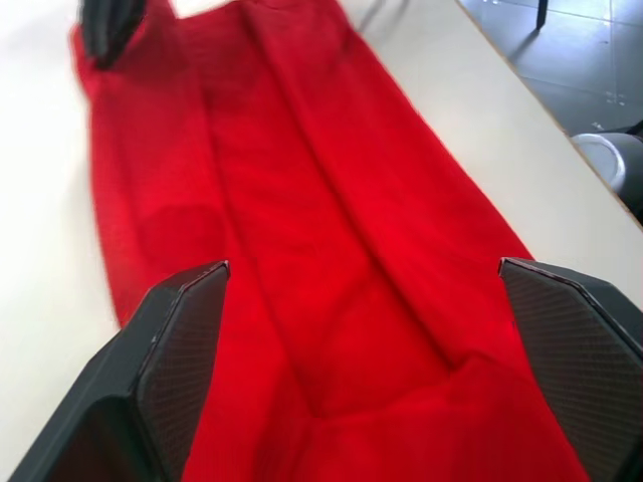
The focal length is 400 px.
Answer this for the image: the spot at (601, 392) closer to the camera than the spot at (120, 210)? Reply YES or NO.
YES.

Tell me how far into the scene the cloth located at (332, 252) sits, measured from the camera. [cm] No need to be exact. Tell me briefly. Don't guess: give "None" if it isn't shown.
Somewhere near 19 cm.

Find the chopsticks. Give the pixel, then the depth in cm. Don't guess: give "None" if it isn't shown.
None

